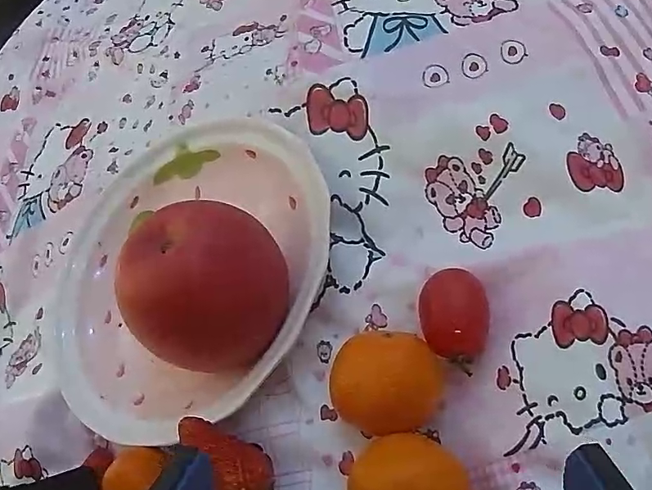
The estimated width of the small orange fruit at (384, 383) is 0.043 m.
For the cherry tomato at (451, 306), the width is 0.027 m.
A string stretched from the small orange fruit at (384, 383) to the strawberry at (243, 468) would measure 0.071 m.
